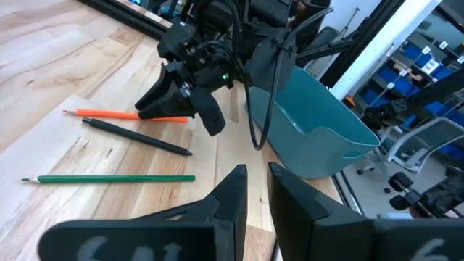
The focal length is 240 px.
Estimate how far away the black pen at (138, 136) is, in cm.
30.7
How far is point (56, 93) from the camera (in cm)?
30.7
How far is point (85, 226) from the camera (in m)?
0.04
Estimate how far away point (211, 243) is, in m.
0.04
